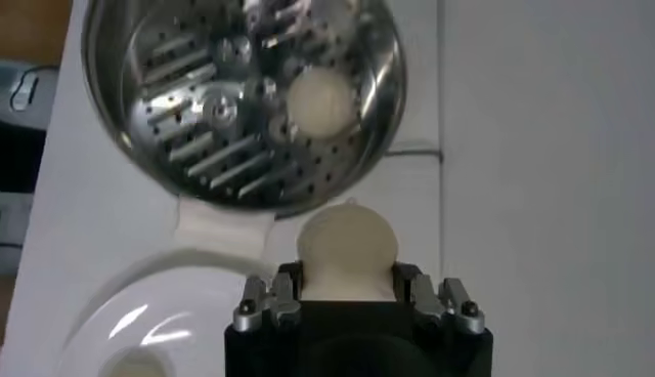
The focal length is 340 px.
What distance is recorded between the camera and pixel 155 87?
0.356 metres

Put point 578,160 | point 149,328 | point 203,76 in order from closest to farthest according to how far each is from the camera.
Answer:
point 203,76, point 149,328, point 578,160

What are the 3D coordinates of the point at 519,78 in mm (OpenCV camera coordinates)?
(363, -220, 650)

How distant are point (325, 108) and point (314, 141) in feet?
0.158

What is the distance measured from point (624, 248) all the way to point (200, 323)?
29.99 inches

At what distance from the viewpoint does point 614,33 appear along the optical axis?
2.390 ft

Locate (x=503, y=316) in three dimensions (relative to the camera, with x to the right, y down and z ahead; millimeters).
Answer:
(285, 205, 560)

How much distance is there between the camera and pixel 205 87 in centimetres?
36.9

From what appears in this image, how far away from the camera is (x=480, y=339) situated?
0.145 m

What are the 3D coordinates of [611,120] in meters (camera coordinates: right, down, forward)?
(0.571, -0.147, 0.686)

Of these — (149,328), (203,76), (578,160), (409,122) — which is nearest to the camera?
(203,76)

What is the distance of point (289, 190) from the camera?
0.375 m

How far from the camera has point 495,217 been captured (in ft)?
1.928

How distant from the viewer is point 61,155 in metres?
0.458

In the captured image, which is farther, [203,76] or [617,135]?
[617,135]

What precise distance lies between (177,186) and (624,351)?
2.567ft

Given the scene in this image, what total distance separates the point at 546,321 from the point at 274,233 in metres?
0.486

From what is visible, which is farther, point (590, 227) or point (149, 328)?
point (590, 227)

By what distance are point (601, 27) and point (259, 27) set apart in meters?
0.758

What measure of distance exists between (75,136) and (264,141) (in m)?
0.295

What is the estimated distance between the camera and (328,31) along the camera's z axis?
1.348ft

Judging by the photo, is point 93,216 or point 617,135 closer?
point 93,216

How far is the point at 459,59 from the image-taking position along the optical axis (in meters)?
0.623
